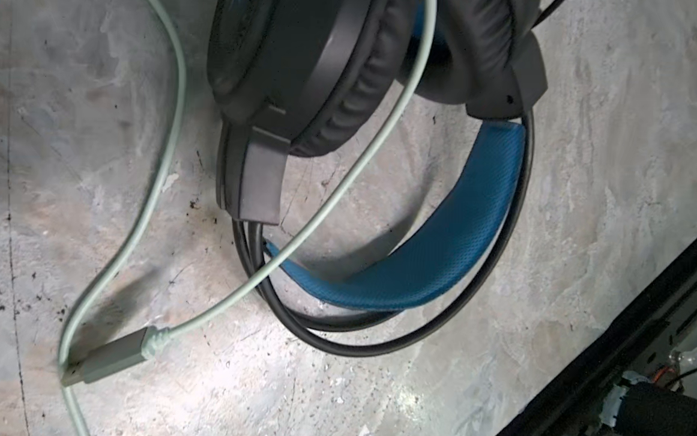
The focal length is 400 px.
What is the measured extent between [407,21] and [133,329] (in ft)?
0.58

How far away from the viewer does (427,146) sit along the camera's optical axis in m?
0.29

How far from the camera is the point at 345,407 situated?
0.27 metres

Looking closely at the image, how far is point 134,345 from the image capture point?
16.3cm

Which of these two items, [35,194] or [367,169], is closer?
[35,194]

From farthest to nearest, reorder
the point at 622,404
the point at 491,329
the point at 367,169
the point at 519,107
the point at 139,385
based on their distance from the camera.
the point at 622,404 > the point at 491,329 > the point at 367,169 > the point at 519,107 > the point at 139,385

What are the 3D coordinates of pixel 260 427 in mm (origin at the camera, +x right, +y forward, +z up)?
(-54, 231, -119)

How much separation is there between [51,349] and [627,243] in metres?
0.48

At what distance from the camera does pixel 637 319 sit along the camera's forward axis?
46.0 centimetres

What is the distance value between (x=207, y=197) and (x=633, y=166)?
0.40 metres

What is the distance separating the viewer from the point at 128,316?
0.607 feet

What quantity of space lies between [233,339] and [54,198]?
11.6 cm

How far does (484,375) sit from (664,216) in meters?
0.26

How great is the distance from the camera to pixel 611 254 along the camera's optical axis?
0.43 m

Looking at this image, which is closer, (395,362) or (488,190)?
(488,190)

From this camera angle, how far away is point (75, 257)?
0.17m

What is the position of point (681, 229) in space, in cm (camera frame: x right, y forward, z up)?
(32.5, 49.2, -1.4)

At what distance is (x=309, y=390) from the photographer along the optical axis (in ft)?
0.82

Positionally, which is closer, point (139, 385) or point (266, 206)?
point (266, 206)

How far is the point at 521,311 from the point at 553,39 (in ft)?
0.65

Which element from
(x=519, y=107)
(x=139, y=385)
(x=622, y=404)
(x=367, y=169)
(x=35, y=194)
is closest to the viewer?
(x=35, y=194)

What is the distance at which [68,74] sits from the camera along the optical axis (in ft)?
0.55

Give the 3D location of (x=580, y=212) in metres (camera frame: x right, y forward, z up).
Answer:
(0.189, 0.395, 0.002)
